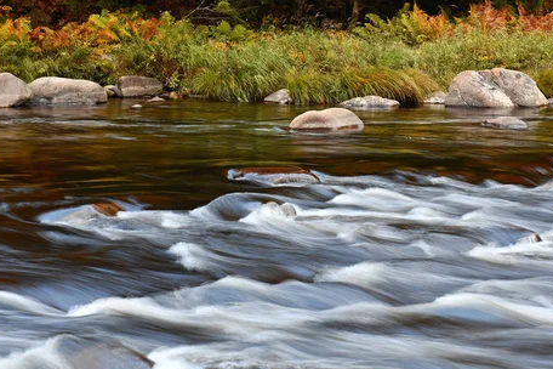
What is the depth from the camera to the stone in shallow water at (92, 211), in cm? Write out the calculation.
Edge pixels: (65, 216), (121, 210)
True size across the line of sight ≈ 35.7 cm
Size in the image = √((121 − 65)² + (216 − 210)²) = 56 px
Focal length ≈ 910 px
Depth = focal length × true size / size in the image = 910 × 35.7 / 56 = 580.1 cm
